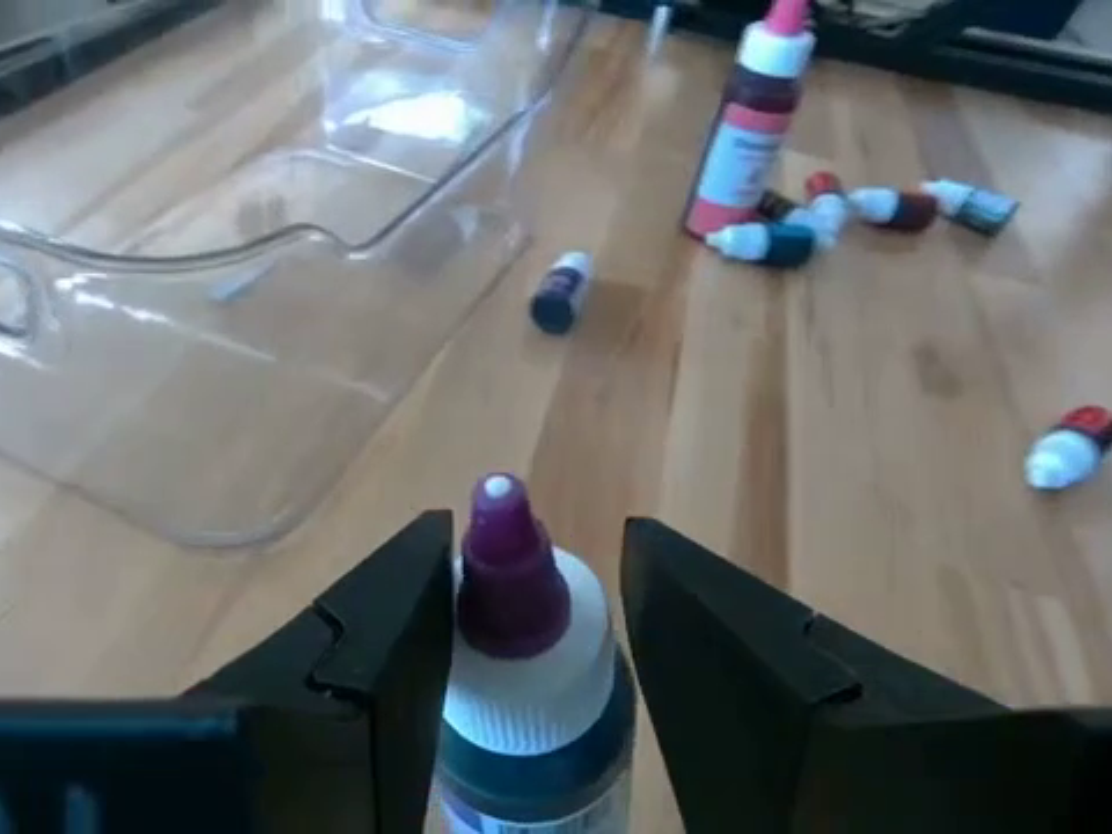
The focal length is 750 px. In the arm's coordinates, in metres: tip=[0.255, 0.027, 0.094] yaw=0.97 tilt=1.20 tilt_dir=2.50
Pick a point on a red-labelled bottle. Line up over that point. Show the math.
Red-labelled bottle: pixel (763, 91)
Where the gripper would land: (483, 812)
Gap right in the picture ~ 0.108 m
Gap up in the picture ~ 0.258 m
Picture right, in the arm's axes = (cos(yaw), sin(yaw)) = (cos(0.97), sin(0.97)) = (0.565, 0.825)
Picture up, in the arm's axes = (-sin(yaw), cos(yaw)) = (-0.825, 0.565)
Move = gap right * picture right + gap up * picture up = 0.108 * (0.565, 0.825) + 0.258 * (-0.825, 0.565) = (-0.152, 0.235) m
New position = tip + move = (0.255, 0.027) + (-0.152, 0.235) = (0.103, 0.262) m
Length of the move = sqrt((-0.152)**2 + 0.235**2) = 0.280 m
Already lined up (within 0.02 m)? 0.280 >= 0.02, so no
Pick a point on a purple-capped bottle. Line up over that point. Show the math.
Purple-capped bottle: pixel (540, 696)
Where the gripper would land: (483, 812)
Gap right in the picture ~ -0.002 m
Gap up in the picture ~ -0.022 m (measured in the arm's xy plane; from this camera angle, the point appears above the landing spot)
Picture right, in the arm's axes = (cos(yaw), sin(yaw)) = (cos(0.97), sin(0.97)) = (0.565, 0.825)
Picture up, in the arm's axes = (-sin(yaw), cos(yaw)) = (-0.825, 0.565)
Move = gap right * picture right + gap up * picture up = -0.002 * (0.565, 0.825) + (-0.022) * (-0.825, 0.565) = (0.017, -0.014) m
New position = tip + move = (0.255, 0.027) + (0.017, -0.014) = (0.272, 0.013) m
Length of the move = sqrt(0.017**2 + (-0.014)**2) = 0.022 m
Already lined up (within 0.02 m)? 0.022 >= 0.02, so no
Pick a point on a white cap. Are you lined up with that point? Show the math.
White cap: pixel (1062, 462)
Where the gripper would land: (483, 812)
Gap right in the picture ~ 0.195 m
Gap up in the picture ~ 0.112 m
Picture right, in the arm's axes = (cos(yaw), sin(yaw)) = (cos(0.97), sin(0.97)) = (0.565, 0.825)
Picture up, in the arm's axes = (-sin(yaw), cos(yaw)) = (-0.825, 0.565)
Move = gap right * picture right + gap up * picture up = 0.195 * (0.565, 0.825) + 0.112 * (-0.825, 0.565) = (0.018, 0.224) m
New position = tip + move = (0.255, 0.027) + (0.018, 0.224) = (0.273, 0.251) m
Length of the move = sqrt(0.018**2 + 0.224**2) = 0.225 m
Lined up (within 0.02 m)? 0.225 >= 0.02, so no
